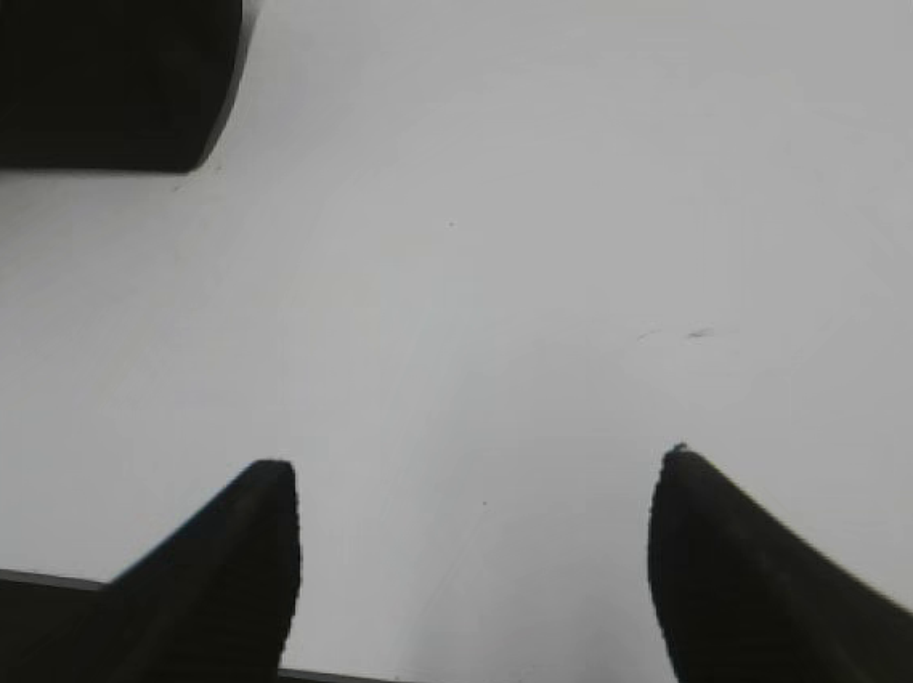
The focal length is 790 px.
fingertips to the bag at column 106, row 80 - 0.37 meters.
